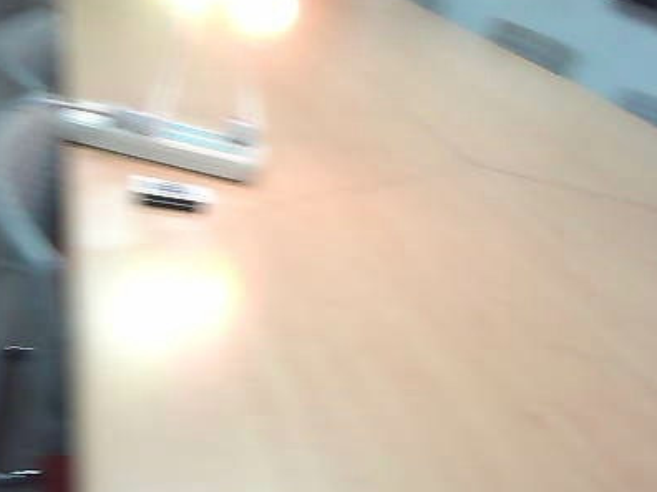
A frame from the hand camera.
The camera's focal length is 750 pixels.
distance from point (x=518, y=156) to point (x=626, y=299)?
(A) 110.1 cm
(B) 54.0 cm
B
Relative to the camera, is point (x=483, y=196) farther off than point (x=433, y=463)?
(A) Yes
(B) No
A
What's the z-distance of point (x=518, y=156) from the camera?
(A) 141.7 cm
(B) 217.3 cm
A
Which has the larger depth value, point (x=654, y=35) or point (x=626, y=299)?
(A) point (x=626, y=299)
(B) point (x=654, y=35)
B
